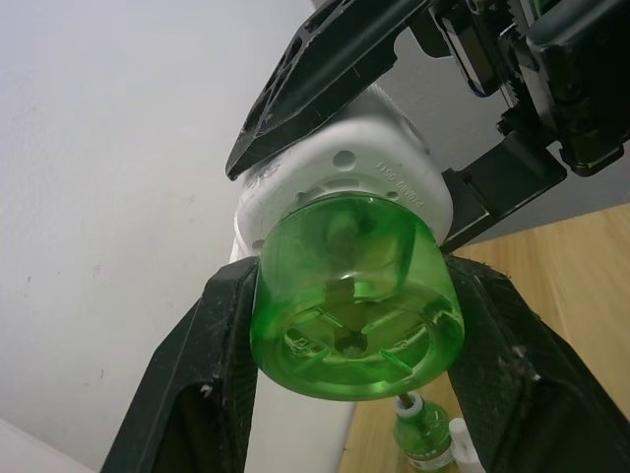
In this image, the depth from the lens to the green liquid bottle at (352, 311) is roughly 2.8 inches.
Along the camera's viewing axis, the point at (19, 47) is 11.5 inches out.
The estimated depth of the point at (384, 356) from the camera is 3.1 inches.
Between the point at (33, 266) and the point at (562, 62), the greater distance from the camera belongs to the point at (33, 266).
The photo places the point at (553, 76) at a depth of 3.4 inches.
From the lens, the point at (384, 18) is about 3.6 inches away.
